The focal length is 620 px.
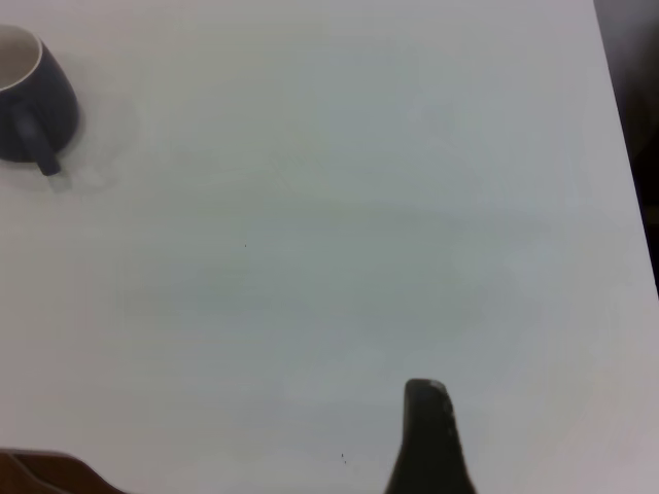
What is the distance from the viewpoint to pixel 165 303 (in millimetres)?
509

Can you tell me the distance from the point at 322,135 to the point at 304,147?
23 mm

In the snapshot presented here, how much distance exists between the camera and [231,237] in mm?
539

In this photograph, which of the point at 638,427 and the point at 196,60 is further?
the point at 196,60

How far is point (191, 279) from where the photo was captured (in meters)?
0.520

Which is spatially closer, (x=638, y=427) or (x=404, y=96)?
(x=638, y=427)

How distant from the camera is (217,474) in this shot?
0.447 metres

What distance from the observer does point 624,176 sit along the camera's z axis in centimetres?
57.6

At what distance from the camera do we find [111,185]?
562 millimetres

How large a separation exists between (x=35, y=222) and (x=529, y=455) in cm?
44.1

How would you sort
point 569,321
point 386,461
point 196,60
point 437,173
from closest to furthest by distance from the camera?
point 386,461 < point 569,321 < point 437,173 < point 196,60

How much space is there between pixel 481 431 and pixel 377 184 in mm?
230

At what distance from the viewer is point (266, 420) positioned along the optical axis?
466mm

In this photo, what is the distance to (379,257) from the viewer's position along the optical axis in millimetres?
532

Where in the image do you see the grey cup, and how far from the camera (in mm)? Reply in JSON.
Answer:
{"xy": [33, 98], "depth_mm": 513}

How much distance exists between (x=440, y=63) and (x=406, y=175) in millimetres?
145

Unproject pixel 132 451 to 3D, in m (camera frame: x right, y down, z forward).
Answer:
(-0.138, 0.143, 0.454)

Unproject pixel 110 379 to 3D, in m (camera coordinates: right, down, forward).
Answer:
(-0.162, 0.097, 0.479)
